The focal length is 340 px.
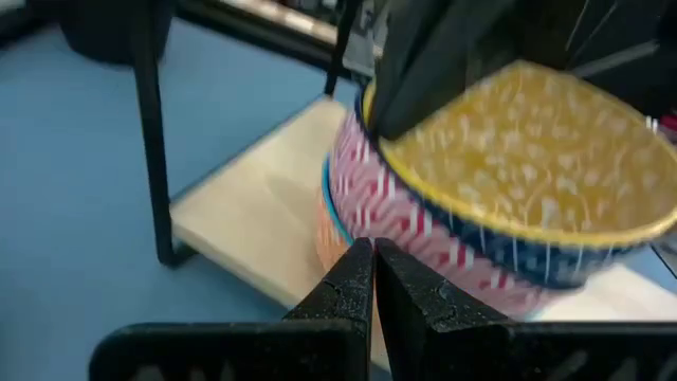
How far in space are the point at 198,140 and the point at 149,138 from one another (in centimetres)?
15.3

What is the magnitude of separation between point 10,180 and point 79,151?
0.04m

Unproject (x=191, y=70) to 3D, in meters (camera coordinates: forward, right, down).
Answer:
(0.362, -0.159, -0.131)

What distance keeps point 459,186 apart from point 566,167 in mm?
52

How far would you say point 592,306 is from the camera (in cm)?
24.0

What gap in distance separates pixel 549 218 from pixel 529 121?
52 millimetres

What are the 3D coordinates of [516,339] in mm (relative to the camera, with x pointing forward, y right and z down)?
(35, 18, 15)

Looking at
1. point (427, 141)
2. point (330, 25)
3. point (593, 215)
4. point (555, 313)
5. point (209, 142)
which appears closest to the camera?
point (593, 215)

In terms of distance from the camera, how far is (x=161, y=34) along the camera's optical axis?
0.33 meters

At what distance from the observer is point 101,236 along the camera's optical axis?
0.20 m

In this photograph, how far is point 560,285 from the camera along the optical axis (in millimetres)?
106

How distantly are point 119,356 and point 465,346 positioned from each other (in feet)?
0.14

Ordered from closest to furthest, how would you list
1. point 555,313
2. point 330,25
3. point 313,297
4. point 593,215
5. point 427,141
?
point 313,297
point 593,215
point 427,141
point 555,313
point 330,25

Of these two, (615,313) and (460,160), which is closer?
(460,160)

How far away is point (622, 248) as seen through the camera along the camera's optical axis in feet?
0.33

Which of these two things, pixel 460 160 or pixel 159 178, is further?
pixel 460 160

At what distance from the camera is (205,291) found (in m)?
0.20

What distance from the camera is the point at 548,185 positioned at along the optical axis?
175mm

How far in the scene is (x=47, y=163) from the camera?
0.22 meters

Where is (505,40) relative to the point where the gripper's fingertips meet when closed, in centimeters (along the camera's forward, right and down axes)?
(0.9, 4.7, -7.2)

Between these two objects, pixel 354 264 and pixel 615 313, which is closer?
pixel 354 264

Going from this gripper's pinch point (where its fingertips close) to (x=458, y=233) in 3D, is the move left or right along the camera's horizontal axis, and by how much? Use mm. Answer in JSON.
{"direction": "right", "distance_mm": 24}

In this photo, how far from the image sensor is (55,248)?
0.19 m

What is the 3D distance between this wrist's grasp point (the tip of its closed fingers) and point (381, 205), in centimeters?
1.6

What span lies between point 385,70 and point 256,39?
0.40 m

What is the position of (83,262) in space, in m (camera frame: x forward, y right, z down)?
(0.188, -0.143, 0.038)

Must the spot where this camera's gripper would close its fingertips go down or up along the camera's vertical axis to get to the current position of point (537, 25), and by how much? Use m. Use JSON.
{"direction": "up", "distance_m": 0.078}
